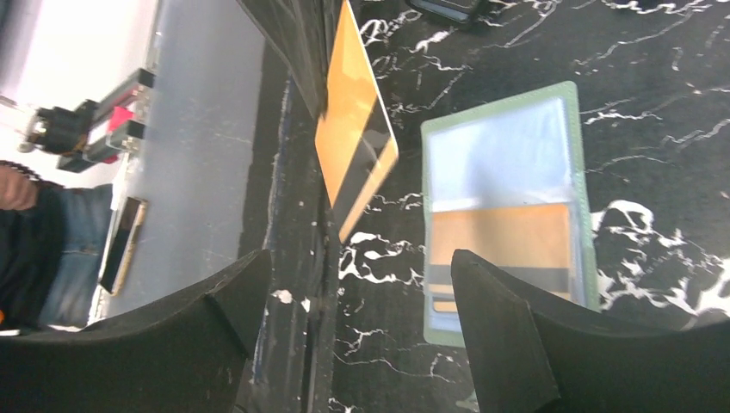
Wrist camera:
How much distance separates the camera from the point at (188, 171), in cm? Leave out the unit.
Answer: 54.3
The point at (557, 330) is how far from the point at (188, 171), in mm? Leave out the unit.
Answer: 564
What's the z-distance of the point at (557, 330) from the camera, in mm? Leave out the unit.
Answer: 68
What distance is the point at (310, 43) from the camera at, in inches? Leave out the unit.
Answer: 5.4
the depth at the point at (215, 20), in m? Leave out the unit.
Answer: 0.597
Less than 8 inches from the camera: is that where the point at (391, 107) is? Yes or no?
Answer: No
